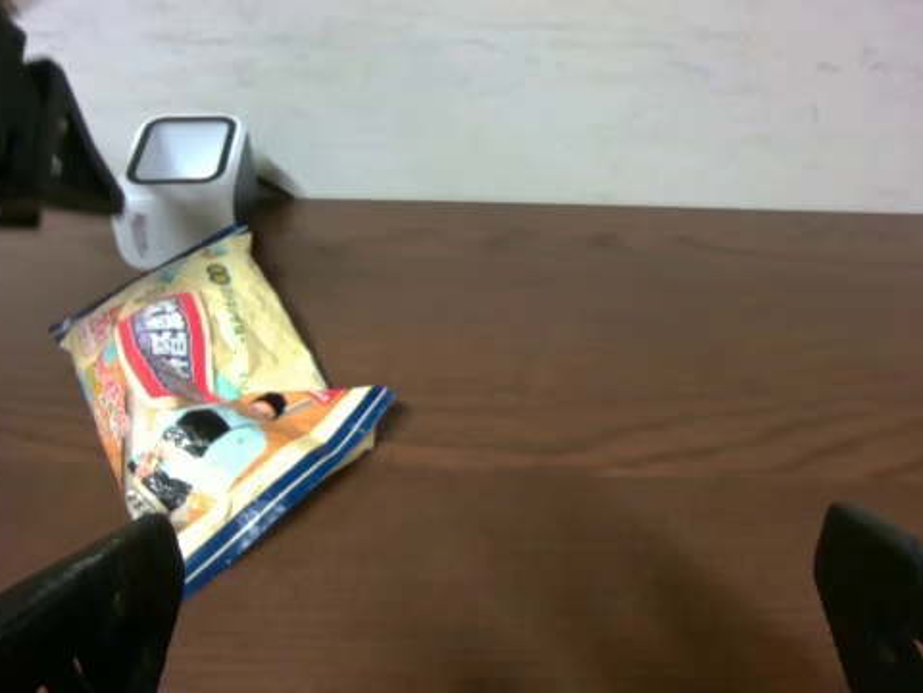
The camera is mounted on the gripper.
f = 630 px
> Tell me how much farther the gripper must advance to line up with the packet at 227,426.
Around 16.1 cm forward.
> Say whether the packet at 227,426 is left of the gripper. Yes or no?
Yes.
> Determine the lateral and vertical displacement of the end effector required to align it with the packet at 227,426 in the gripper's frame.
Move the gripper 11.6 cm left and 7.5 cm down.
